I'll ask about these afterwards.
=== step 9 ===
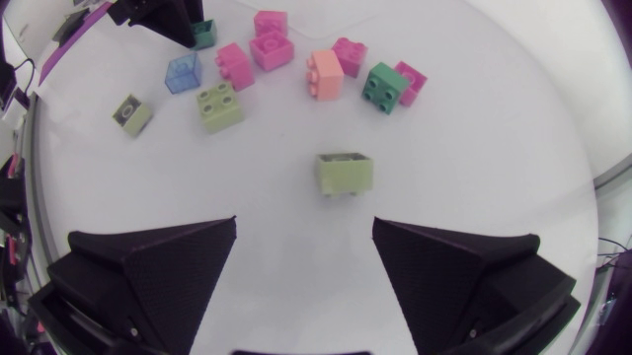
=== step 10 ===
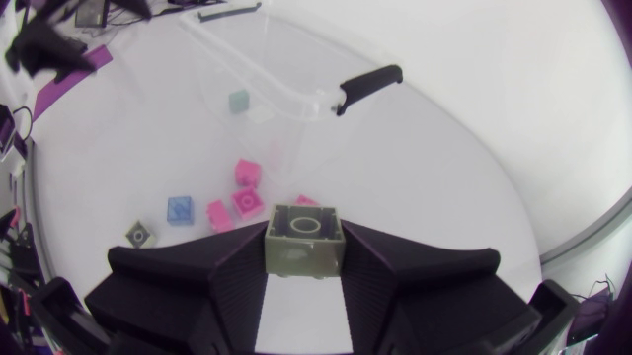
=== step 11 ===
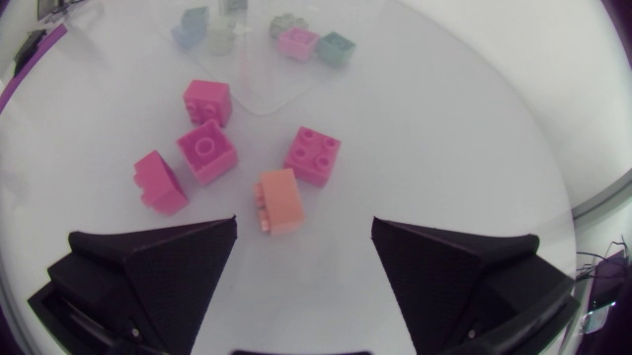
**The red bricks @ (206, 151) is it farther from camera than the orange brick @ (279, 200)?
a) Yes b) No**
a

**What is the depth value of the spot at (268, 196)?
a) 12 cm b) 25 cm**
a

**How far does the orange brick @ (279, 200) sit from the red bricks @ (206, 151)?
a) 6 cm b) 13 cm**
a

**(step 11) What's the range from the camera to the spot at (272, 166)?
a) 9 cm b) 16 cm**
b

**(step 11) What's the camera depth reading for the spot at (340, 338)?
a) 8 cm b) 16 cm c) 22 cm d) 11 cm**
d

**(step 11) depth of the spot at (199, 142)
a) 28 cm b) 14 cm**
b

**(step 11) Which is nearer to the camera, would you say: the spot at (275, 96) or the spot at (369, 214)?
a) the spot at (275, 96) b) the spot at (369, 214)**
b

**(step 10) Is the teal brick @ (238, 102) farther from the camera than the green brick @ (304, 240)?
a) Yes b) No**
a

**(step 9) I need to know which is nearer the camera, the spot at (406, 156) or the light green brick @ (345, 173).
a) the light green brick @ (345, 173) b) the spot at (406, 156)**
a

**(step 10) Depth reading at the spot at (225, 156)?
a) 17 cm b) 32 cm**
b

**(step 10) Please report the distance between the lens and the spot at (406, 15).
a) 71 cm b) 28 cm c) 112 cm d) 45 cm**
d

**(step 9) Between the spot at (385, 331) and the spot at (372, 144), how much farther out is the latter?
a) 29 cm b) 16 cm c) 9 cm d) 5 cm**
d

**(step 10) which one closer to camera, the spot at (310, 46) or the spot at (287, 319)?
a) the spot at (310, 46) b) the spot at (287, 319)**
b

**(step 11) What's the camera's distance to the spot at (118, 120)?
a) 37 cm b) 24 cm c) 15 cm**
c

